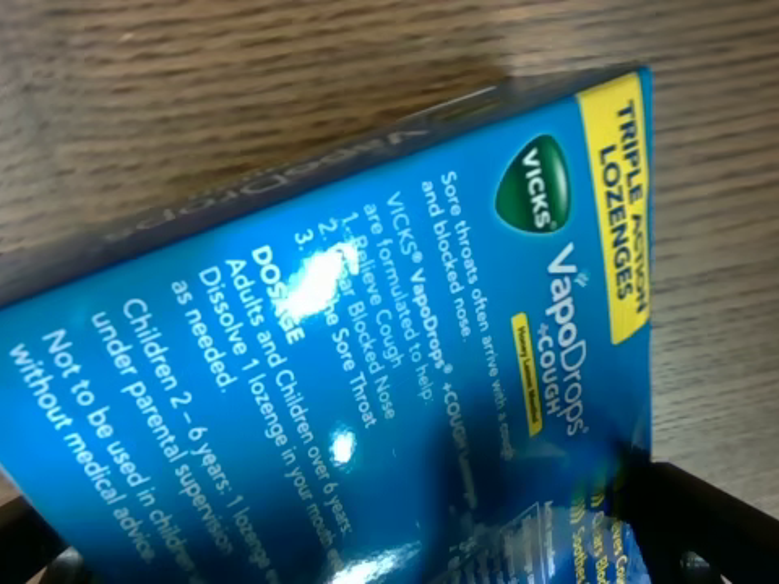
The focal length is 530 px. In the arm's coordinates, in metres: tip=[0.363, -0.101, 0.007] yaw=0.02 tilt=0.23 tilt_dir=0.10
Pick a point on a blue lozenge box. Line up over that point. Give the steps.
Blue lozenge box: at (296, 383)
Going straight down, the gripper lands at: (390, 483)
Error right in the picture: about -0.015 m
Error up in the picture: about 0.034 m
Picture right, in the arm's axes = (cos(yaw), sin(yaw)) = (cos(0.02), sin(0.02)) = (1.000, 0.020)
Picture up, in the arm's axes = (-sin(yaw), cos(yaw)) = (-0.020, 1.000)
Move = error right * picture right + error up * picture up = -0.015 * (1.000, 0.020) + 0.034 * (-0.020, 1.000) = (-0.016, 0.034) m
Target = tip + move = (0.363, -0.101) + (-0.016, 0.034) = (0.347, -0.067) m
Distance to move = sqrt((-0.016)^2 + 0.034^2) = 0.038 m
Lined up before the move (within 0.02 m)? 0.038 >= 0.02, so no
